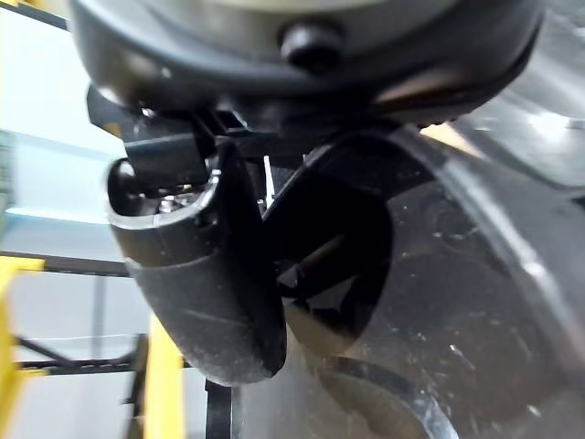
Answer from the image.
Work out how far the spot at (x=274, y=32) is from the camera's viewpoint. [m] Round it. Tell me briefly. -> 0.04 m or so.
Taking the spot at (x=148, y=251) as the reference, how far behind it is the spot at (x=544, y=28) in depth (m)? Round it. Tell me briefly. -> Something like 0.12 m.
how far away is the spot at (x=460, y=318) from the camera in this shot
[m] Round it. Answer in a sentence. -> The depth is 0.07 m.
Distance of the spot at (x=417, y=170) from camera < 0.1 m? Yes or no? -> yes
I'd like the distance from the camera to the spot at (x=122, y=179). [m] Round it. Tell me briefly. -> 0.06 m or so.
